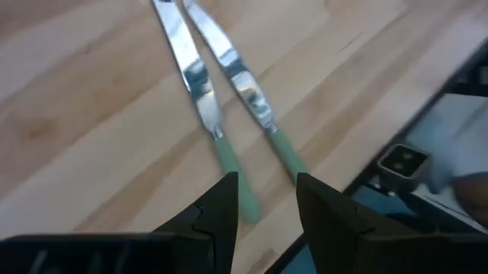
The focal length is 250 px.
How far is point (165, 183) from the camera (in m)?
0.196
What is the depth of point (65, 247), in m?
0.034
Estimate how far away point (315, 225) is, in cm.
8.4
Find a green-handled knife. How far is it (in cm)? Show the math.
Position in the image: (192, 68)
Opposite edges: (198, 113), (219, 105)
Apparent size = √((219 - 198)² + (113 - 105)²) = 22 px
Real size ≈ 1.7 cm
Depth = focal length × real size / apparent size = 250 × 1.7 / 22 = 19.3 cm
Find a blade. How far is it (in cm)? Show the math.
Position in the image: (239, 76)
Opposite edges: (221, 67), (239, 56)
Apparent size = √((239 - 221)² + (67 - 56)²) = 21 px
Real size ≈ 1.7 cm
Depth = focal length × real size / apparent size = 250 × 1.7 / 21 = 20.2 cm
